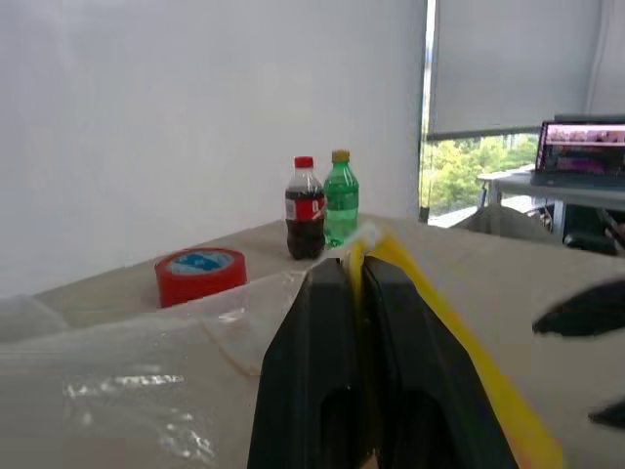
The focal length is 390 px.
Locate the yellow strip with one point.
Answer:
(467, 340)

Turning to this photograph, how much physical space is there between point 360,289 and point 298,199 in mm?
487

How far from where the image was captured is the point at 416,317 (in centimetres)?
6.8

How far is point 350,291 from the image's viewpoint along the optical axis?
0.257ft

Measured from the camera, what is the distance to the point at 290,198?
57.1cm

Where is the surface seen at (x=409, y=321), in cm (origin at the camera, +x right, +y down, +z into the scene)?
(1.7, 1.5, 6.7)

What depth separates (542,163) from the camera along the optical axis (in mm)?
1330

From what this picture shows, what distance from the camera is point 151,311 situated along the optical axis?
459 millimetres

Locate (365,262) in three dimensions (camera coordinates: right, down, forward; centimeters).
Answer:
(1.2, 0.6, 8.9)

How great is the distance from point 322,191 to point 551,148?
110.0 centimetres

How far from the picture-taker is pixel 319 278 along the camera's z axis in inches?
3.13

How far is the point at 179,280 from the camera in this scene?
0.444 m

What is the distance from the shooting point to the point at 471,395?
0.059 metres
